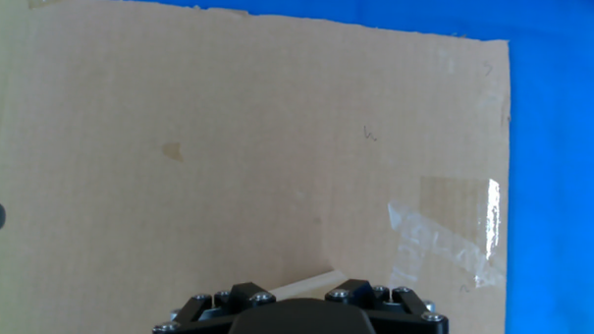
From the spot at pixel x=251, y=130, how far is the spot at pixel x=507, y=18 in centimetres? 21.5 cm
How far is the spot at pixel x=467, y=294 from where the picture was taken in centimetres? 30.9 cm
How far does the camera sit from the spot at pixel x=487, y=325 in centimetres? 30.7 cm
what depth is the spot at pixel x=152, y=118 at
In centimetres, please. 30.8 cm
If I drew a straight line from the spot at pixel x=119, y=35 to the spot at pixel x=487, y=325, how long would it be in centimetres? 32.8 cm
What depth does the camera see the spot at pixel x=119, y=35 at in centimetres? 31.5 cm
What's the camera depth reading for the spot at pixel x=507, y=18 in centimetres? 34.3 cm
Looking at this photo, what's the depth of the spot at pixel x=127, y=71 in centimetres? 31.2 cm
